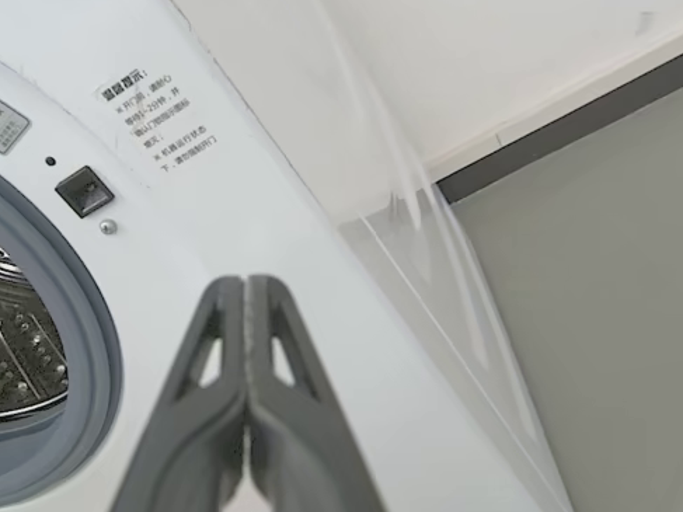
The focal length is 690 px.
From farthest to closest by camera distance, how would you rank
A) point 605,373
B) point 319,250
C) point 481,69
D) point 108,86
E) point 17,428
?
point 481,69 → point 605,373 → point 17,428 → point 319,250 → point 108,86

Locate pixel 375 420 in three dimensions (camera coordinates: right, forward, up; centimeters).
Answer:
(1.9, 41.5, -9.7)

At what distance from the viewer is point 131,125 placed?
0.296 m

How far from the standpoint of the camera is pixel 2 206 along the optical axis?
13.24 inches

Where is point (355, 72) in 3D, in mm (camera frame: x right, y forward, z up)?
(12, 727, 191)

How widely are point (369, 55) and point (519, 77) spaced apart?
0.197 m

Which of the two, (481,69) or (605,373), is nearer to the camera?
(605,373)

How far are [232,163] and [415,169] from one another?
1.642ft

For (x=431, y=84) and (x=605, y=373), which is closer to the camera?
(x=605, y=373)

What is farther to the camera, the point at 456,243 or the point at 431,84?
the point at 431,84

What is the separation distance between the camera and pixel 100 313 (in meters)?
0.383

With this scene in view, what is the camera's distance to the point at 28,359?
73.4cm

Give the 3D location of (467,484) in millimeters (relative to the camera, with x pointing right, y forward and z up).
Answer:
(79, 455, -146)

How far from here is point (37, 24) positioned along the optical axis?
0.878 feet

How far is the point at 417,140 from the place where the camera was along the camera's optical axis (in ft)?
3.245

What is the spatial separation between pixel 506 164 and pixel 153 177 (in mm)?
769

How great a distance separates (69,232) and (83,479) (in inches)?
8.38

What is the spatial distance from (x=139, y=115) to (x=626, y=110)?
820 millimetres

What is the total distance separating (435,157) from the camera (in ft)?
3.281

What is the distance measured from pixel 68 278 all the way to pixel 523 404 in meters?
0.444

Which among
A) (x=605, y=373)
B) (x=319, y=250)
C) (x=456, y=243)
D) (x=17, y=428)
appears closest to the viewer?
(x=319, y=250)

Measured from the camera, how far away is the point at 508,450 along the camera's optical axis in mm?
470

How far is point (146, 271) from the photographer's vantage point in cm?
36.6
